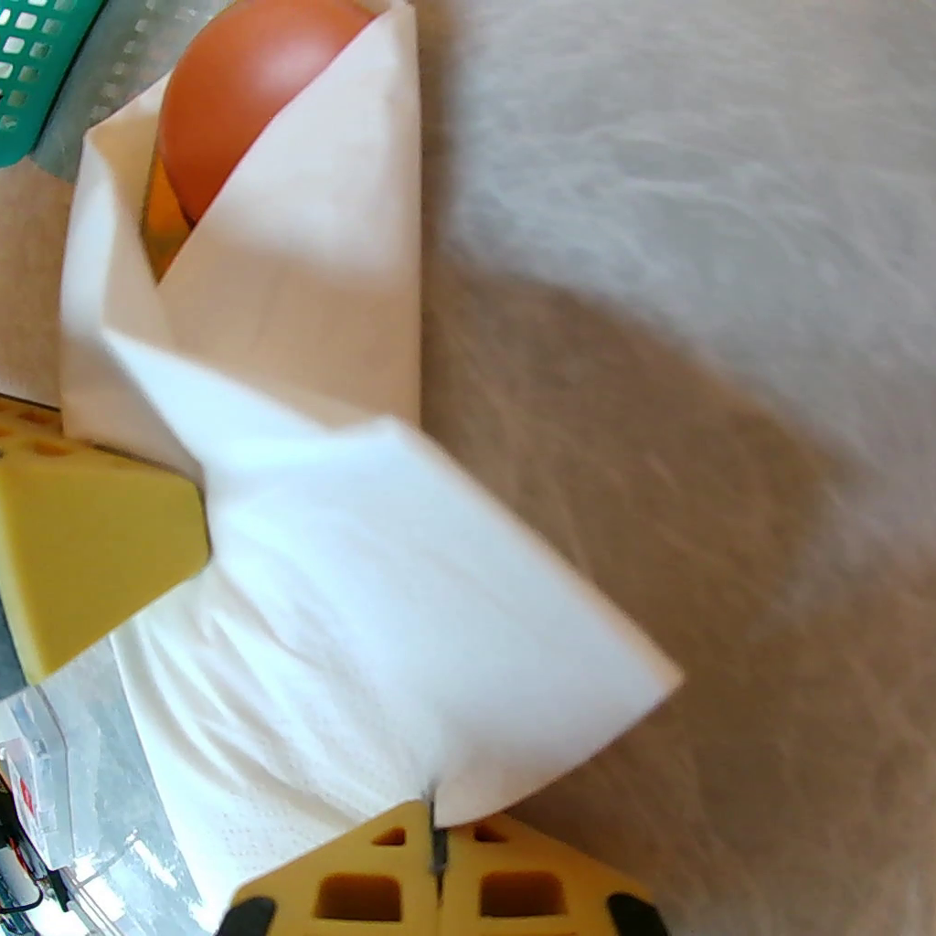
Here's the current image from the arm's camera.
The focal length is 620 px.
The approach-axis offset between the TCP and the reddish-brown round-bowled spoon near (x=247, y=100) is 0.035 m.
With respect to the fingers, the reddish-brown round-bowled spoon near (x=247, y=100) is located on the left.
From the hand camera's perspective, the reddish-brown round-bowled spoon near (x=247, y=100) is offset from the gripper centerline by 0.105 m up.
